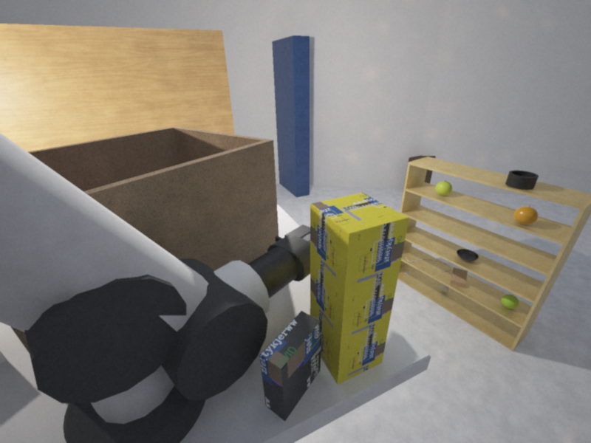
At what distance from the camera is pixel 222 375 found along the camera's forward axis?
28.0cm

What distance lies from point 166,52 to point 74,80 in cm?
28.5

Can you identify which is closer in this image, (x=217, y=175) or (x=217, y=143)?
(x=217, y=175)

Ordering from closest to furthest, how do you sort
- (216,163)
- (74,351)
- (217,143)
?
(74,351) < (216,163) < (217,143)

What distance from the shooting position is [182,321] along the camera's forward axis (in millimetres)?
249

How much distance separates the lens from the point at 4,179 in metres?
0.153

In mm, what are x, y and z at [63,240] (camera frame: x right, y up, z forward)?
(-143, -12, 174)

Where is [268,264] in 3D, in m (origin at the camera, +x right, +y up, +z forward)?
(-0.034, -0.055, 0.360)

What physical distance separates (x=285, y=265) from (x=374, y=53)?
8.914ft

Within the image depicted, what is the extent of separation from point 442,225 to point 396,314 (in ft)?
1.686

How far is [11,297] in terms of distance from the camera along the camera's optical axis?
17.3cm

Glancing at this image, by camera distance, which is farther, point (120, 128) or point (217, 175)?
point (120, 128)

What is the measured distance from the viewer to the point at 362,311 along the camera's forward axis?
290 mm

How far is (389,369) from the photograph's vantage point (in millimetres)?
347

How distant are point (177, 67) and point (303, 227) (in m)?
0.819

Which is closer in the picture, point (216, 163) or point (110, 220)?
point (110, 220)

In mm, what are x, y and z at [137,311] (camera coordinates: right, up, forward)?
(-121, -69, 216)

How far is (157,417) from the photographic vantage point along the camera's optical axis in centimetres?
27.2

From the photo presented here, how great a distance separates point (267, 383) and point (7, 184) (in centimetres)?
26.1

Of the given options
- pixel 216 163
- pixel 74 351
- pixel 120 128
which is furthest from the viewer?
pixel 120 128

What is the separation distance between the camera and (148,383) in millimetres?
264

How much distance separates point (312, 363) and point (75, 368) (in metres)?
0.220

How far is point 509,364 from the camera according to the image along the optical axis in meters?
1.210
